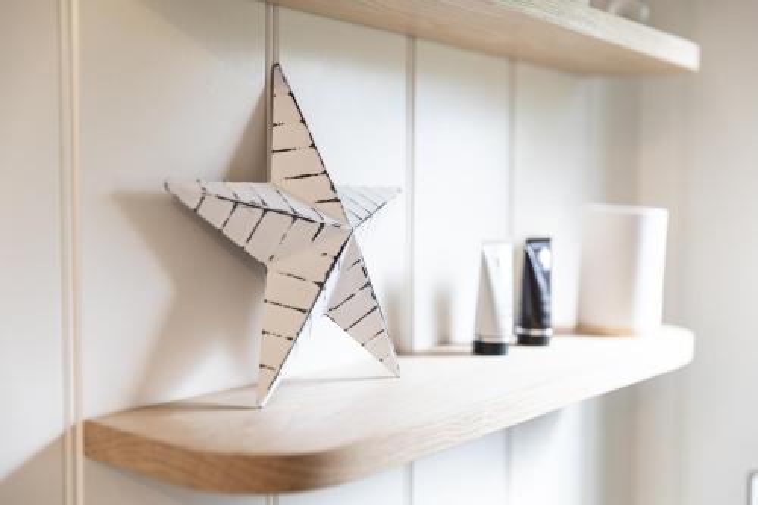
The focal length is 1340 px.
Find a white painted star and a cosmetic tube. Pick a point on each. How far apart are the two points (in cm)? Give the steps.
White painted star: at (299, 241), depth ≈ 119.2 cm
Cosmetic tube: at (494, 301), depth ≈ 138.3 cm
Offset across the image ≈ 19.9 cm
Depth offset = 138.3 - 119.2 = 19.1 cm
Distance = sqrt(offset across the image^2 + depth offset^2) = sqrt(19.9^2 + 19.1^2) = 27.6 cm
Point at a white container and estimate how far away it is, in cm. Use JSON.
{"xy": [622, 269], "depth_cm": 149.9}
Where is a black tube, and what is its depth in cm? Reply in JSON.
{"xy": [535, 294], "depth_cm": 145.1}
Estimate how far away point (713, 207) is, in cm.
162.5
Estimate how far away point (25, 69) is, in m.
1.088
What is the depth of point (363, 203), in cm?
126.2
